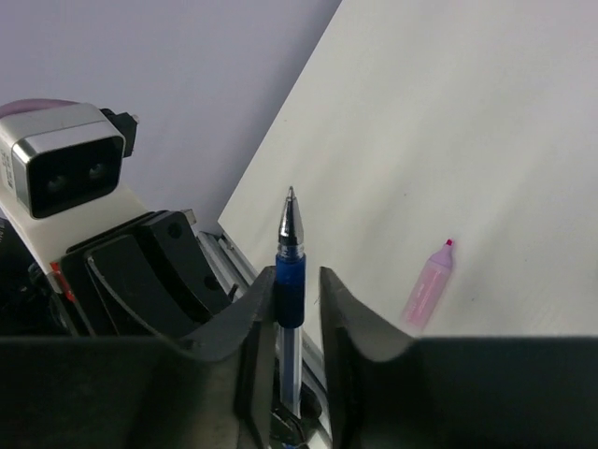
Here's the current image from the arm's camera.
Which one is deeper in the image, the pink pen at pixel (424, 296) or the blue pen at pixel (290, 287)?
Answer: pink pen
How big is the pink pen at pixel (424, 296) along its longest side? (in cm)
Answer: 8.7
